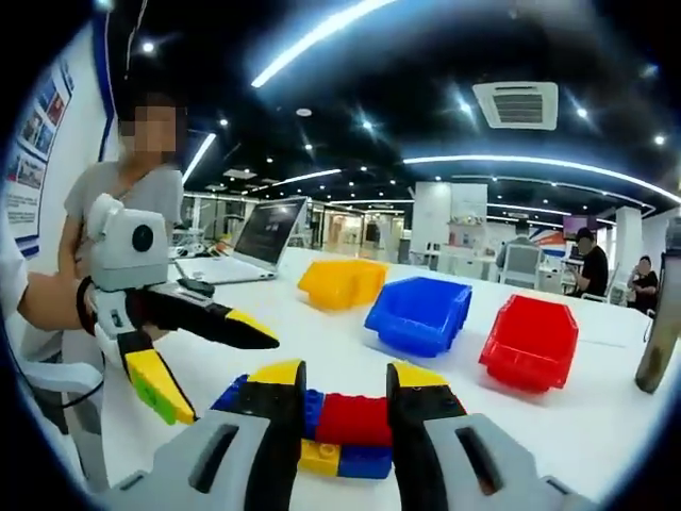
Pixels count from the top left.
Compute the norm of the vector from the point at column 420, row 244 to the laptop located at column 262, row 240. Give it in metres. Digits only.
4.4
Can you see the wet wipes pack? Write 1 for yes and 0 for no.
0
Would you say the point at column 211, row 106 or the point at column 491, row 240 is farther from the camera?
point at column 491, row 240
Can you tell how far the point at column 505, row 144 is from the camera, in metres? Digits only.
2.5
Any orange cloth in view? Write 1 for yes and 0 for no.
0
